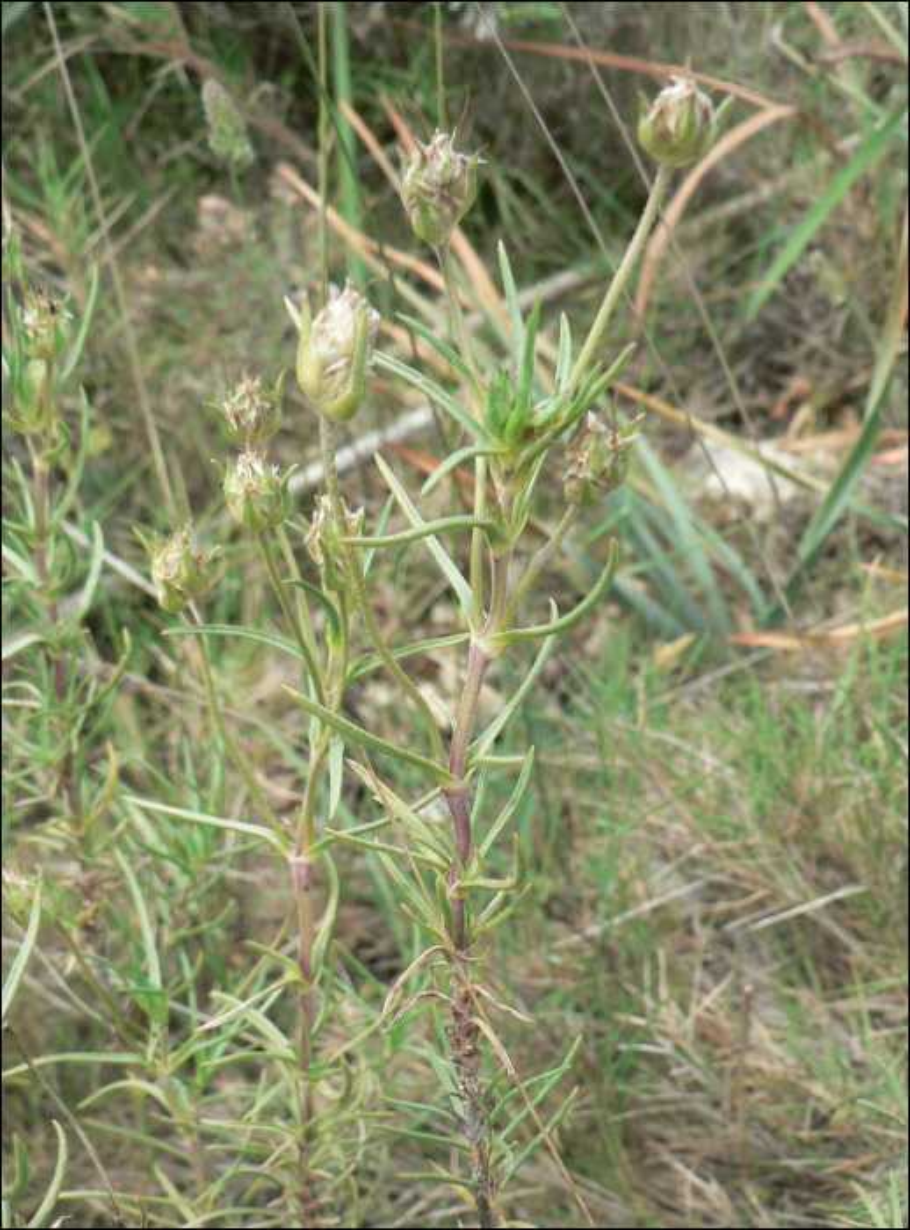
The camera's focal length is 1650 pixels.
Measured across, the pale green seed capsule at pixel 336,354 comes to 0.7 cm.
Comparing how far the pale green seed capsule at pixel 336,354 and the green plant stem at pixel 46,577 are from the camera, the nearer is the pale green seed capsule.
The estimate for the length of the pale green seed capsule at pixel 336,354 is 1.2 cm.
